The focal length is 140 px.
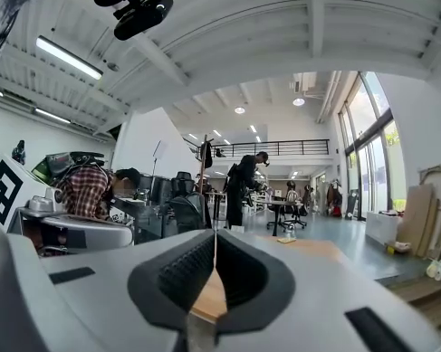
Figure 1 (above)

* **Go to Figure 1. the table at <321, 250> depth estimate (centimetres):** 78
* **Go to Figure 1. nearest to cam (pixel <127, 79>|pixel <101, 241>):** pixel <101, 241>
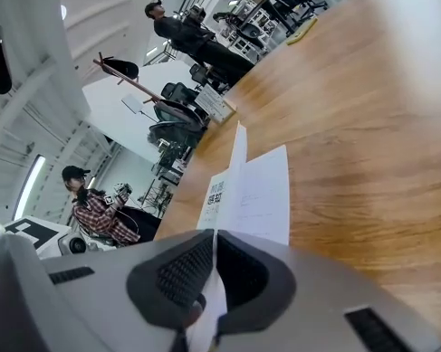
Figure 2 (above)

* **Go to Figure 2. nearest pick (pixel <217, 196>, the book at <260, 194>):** book at <260, 194>
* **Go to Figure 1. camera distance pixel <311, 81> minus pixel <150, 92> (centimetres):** 136
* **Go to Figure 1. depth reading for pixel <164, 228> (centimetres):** 187
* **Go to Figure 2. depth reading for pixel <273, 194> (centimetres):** 17
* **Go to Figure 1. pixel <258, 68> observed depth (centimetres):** 144
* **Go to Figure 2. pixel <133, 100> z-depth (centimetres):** 216
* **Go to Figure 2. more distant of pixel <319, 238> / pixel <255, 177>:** pixel <255, 177>
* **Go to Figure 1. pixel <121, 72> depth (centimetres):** 166
